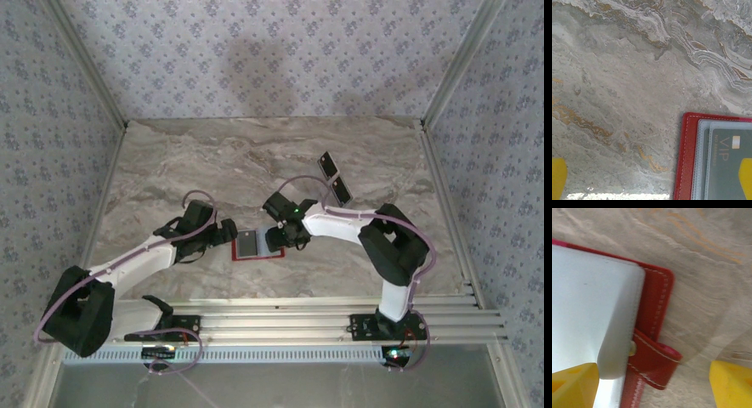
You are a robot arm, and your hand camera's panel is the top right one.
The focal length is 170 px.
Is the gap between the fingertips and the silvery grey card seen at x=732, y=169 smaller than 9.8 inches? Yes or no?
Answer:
yes
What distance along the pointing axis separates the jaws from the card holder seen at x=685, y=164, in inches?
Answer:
About 1.6 inches along the axis.
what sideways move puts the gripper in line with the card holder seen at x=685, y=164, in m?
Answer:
Roughly 0.028 meters to the right for the card holder seen at x=685, y=164.
